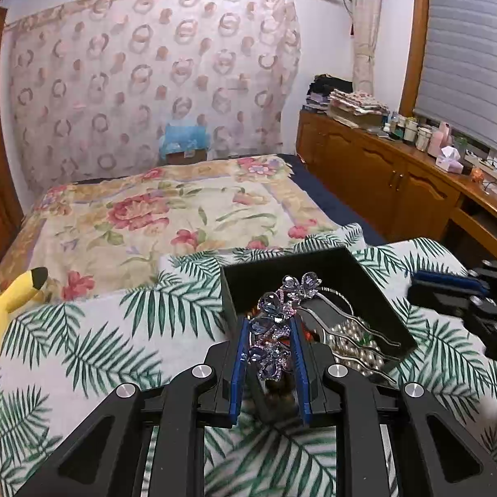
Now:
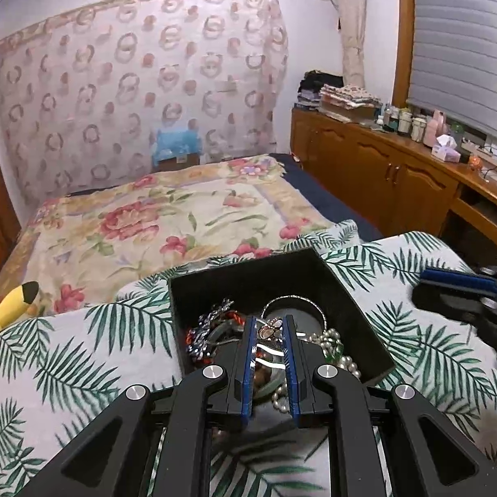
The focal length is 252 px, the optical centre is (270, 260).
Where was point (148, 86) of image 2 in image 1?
[160, 78]
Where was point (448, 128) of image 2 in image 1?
[452, 139]
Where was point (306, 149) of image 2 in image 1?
[312, 151]
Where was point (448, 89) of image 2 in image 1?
[455, 101]
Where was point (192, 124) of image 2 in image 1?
[201, 119]
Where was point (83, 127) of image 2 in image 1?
[92, 116]
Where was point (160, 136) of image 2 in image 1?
[168, 129]
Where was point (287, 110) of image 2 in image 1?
[295, 112]
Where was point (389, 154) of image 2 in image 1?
[394, 162]
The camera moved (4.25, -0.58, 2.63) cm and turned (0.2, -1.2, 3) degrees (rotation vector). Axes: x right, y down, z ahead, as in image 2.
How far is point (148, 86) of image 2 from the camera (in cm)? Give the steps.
Same point in image 1: (160, 78)
Lens distortion: too large to triangulate
Depth ≈ 131.4 cm
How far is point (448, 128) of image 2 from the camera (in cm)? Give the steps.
Same point in image 1: (452, 139)
Lens distortion: too large to triangulate
Depth ≈ 104.2 cm
